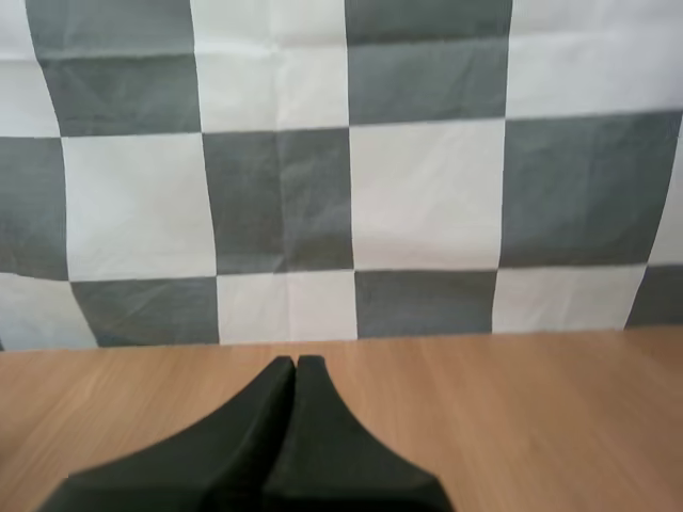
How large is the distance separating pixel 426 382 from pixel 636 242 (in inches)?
10.79

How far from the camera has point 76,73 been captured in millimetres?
421

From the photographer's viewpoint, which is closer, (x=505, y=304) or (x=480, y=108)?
(x=480, y=108)

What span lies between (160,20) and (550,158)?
417mm

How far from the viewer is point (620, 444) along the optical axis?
31.9 cm

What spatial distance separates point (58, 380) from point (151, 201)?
205mm

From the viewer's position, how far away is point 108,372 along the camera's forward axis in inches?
16.66

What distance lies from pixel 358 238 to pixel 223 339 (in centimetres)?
19.1

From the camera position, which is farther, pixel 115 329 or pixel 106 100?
pixel 115 329

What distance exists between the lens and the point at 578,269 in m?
0.449

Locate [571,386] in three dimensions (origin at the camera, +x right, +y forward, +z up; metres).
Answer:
(0.214, 0.386, -0.119)

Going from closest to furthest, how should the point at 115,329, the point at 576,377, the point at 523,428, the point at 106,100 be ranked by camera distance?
the point at 523,428, the point at 576,377, the point at 106,100, the point at 115,329

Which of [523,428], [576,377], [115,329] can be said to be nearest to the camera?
[523,428]

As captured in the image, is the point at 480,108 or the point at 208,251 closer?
the point at 480,108

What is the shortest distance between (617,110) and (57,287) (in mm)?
621

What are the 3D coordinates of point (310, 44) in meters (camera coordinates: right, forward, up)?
(-0.034, 0.415, 0.218)

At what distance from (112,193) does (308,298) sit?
0.798 ft

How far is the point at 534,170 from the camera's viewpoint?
1.381ft

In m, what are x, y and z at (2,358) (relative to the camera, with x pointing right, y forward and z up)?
(-0.376, 0.451, -0.109)

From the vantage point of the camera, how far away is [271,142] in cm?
43.8

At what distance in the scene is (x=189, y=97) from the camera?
0.427 metres

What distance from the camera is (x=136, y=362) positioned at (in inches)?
17.35

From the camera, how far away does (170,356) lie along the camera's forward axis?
44.8 cm
